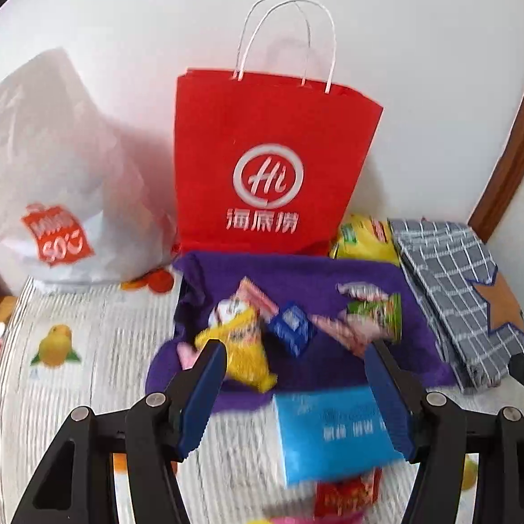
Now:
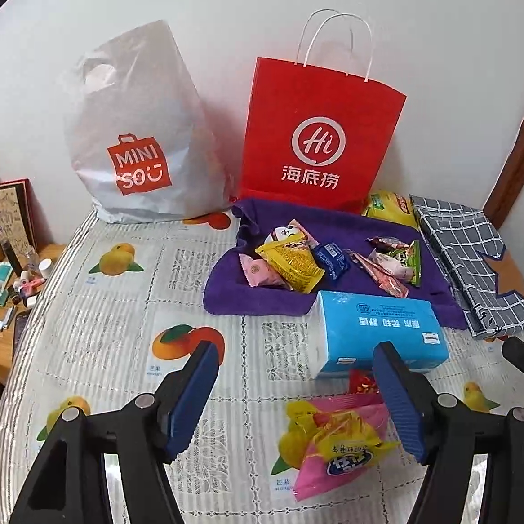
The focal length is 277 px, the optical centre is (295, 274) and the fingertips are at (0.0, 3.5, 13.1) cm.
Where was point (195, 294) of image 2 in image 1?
[138, 390]
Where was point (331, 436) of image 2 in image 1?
out of view
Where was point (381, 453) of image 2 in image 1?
out of view
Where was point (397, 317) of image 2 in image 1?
[371, 417]
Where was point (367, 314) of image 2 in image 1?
[332, 424]
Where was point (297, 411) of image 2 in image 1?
out of view
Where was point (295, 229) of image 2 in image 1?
[243, 303]
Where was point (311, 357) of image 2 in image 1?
[272, 463]
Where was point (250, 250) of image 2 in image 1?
[190, 338]
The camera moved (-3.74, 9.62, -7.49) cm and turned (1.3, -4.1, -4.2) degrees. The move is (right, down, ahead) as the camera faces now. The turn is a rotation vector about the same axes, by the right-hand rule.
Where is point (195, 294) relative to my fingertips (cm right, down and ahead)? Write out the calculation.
Same point in image 1: (138, 390)
Lens distortion: too large to triangulate
Depth by eye ≈ 33.3 cm
Right of the camera ≈ -12.7 cm
Down from the camera ≈ 2.5 cm
Offset = (right, down, depth) - fingertips = (-12.7, 2.5, 33.3) - (0.0, 3.5, 13.1) = (-12.7, -1.0, 20.2) cm
Between the fingers? no
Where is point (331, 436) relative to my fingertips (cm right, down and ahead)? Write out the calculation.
Same point in image 1: out of view, so can't triangulate
Depth by eye ≈ 19.1 cm
Right of the camera ≈ 2.8 cm
Down from the camera ≈ 12.8 cm
Offset = (right, down, depth) - fingertips = (2.8, 12.8, 19.1) - (0.0, 3.5, 13.1) = (2.8, 9.3, 6.0) cm
Between the fingers? no
